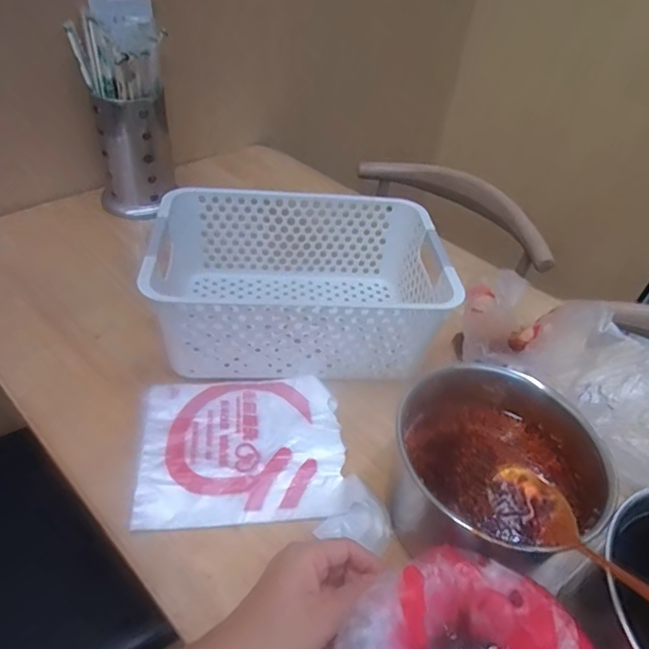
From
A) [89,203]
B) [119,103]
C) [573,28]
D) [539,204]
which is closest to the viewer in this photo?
[119,103]

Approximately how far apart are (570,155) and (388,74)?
0.518 metres

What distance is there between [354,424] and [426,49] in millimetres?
1078

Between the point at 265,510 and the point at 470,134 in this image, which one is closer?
the point at 265,510

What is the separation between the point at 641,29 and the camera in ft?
3.675

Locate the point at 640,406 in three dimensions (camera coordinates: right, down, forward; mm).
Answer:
(343, 89, 535)

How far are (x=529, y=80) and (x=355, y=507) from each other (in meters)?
1.235

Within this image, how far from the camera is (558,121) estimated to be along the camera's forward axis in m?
1.269

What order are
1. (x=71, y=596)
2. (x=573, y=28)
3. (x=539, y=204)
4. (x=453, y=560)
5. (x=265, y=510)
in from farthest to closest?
(x=539, y=204) > (x=573, y=28) > (x=71, y=596) > (x=265, y=510) > (x=453, y=560)

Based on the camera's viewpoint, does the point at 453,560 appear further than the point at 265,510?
No

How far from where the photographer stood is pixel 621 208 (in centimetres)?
126.3

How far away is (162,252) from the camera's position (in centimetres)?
49.6

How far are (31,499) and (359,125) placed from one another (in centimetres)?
105.2

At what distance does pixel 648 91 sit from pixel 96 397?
134.6 cm

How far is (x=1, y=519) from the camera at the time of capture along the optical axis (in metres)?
0.794

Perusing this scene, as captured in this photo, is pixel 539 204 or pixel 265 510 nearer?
pixel 265 510

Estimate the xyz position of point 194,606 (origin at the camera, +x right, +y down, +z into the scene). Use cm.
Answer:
(-9.4, 20.5, 35.8)

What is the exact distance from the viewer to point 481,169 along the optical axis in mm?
1348

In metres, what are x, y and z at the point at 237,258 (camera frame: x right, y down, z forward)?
(-0.110, -0.083, 0.625)

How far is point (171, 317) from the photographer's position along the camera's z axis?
456 millimetres

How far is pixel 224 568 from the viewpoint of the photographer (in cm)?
37.9

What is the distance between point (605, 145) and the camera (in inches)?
48.92

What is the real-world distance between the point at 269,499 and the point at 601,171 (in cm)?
125.8
